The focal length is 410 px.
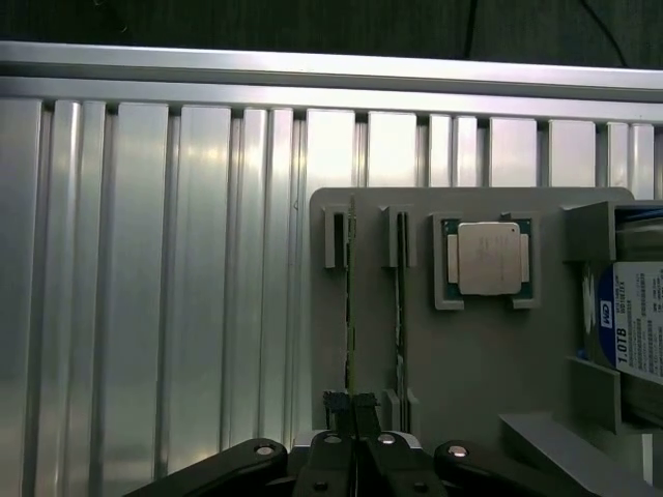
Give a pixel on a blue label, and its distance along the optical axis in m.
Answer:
[606, 314], 0.228 m

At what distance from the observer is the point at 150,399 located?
0.251 metres

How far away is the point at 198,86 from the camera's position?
259 millimetres

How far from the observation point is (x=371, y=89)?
0.269m

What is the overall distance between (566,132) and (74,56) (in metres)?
0.321

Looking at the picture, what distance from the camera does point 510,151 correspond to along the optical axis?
0.264m

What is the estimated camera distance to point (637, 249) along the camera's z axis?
0.206m

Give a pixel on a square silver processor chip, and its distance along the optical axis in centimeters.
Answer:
(488,257), 24.0 centimeters

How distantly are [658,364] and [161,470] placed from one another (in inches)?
11.10

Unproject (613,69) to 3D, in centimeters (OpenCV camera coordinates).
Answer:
(19.0, -12.3, 27.0)

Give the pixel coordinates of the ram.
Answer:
[349,300]

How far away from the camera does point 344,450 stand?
0.101m

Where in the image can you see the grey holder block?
[465, 353]

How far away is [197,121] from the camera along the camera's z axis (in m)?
0.258

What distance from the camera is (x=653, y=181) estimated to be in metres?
0.269

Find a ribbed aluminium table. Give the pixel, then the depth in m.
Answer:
[154, 290], 0.253 m

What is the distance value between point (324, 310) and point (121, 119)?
0.576ft

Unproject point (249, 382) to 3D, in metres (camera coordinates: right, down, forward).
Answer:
(-0.051, 0.081, 0.254)

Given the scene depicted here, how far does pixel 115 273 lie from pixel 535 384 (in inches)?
10.65
